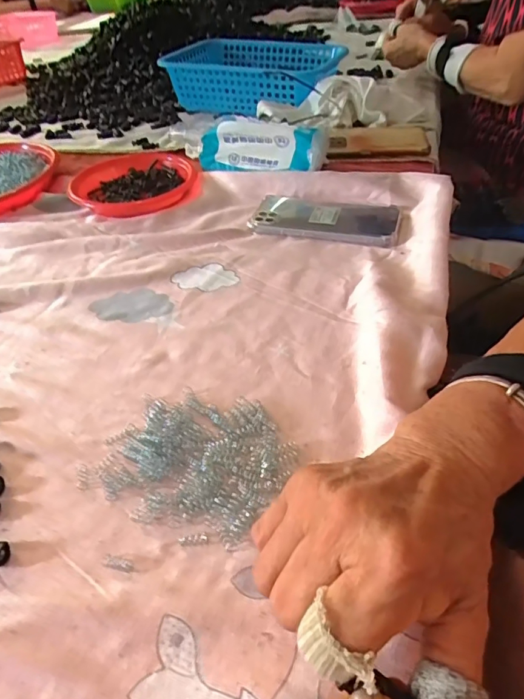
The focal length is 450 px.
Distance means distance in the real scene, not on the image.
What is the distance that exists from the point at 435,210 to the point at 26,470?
0.453 metres

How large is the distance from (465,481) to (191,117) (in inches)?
33.78

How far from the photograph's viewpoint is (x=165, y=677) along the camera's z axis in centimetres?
20.9

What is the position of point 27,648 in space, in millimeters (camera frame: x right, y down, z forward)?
(-116, 147, 220)

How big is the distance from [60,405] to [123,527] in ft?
0.393

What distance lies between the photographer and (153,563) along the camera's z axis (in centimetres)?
24.7

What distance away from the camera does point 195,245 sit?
48.9 centimetres

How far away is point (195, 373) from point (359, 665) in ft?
0.759

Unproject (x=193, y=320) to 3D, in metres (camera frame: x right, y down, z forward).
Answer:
(-0.060, -0.026, 0.396)

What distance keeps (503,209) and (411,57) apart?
1.237 ft

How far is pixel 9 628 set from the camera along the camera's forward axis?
0.742ft

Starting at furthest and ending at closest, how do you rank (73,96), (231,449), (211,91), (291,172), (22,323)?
(73,96), (211,91), (291,172), (22,323), (231,449)

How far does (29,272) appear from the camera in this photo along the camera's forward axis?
47.9cm

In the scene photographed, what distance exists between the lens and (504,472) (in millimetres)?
214

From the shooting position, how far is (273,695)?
19.9 cm

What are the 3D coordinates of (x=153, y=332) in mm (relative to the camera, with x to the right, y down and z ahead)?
(-95, -15, 389)

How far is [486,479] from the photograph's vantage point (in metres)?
0.208

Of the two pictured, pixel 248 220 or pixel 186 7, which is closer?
pixel 248 220

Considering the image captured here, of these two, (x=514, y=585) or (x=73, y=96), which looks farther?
(x=73, y=96)

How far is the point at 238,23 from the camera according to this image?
1111 mm

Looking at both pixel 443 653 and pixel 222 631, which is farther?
pixel 222 631

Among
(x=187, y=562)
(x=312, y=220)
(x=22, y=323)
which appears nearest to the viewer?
(x=187, y=562)
